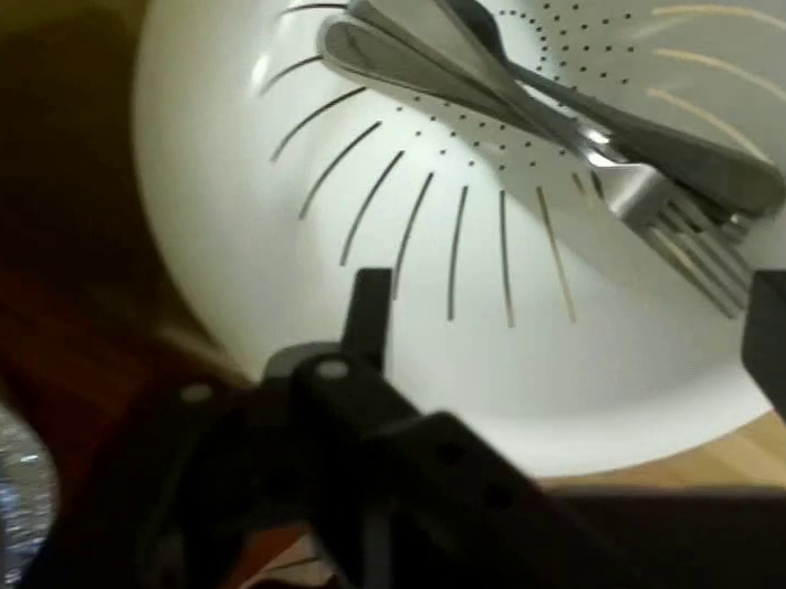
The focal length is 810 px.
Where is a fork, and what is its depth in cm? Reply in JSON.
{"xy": [397, 3], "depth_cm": 35.1}
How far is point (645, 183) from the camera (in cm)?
34.6
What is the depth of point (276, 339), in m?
0.31
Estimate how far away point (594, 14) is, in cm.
37.3
